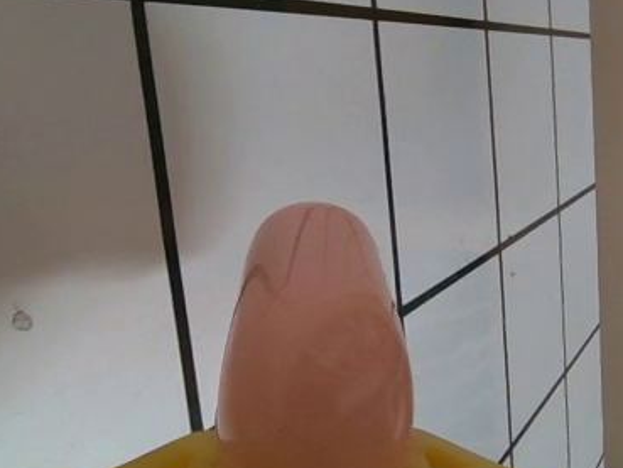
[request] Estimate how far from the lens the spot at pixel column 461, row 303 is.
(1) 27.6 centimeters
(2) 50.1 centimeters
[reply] 1
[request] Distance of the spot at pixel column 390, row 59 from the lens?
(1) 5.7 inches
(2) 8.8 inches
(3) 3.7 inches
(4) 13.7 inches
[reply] 2
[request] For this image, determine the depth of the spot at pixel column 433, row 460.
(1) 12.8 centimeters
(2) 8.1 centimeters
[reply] 2
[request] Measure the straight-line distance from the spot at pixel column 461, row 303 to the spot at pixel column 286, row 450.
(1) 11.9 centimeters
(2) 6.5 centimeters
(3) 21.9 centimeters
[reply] 3
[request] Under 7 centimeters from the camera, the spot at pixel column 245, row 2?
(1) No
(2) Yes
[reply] 1
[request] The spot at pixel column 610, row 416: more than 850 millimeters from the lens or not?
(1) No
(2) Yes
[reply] 1
